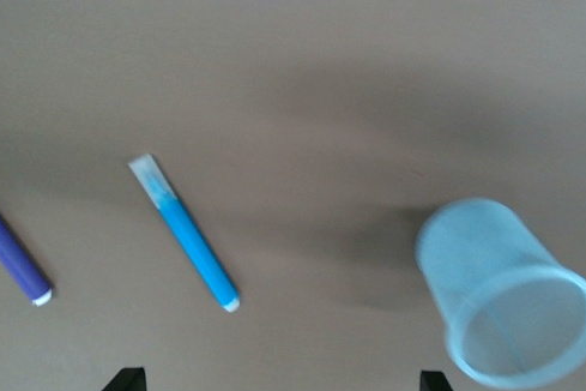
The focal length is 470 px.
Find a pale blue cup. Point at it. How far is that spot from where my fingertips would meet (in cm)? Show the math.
Where the fingertips would meet: pixel (288, 381), depth ≈ 16.4 cm
Pale blue cup: pixel (482, 246), depth ≈ 28.9 cm
Forward = object depth − fingertip depth = 28.9 − 16.4 = 12.5 cm
Right of the fingertips ≈ 11.2 cm
Down from the fingertips ≈ -3.9 cm
Distance = √(forward² + right² + down²) = √(12.5² + 11.2² + (-3.9)²) = 17.2 cm
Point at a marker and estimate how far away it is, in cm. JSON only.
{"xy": [144, 166], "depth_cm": 30.0}
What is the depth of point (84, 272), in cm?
33.8
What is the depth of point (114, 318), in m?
0.358
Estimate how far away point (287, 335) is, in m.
0.374
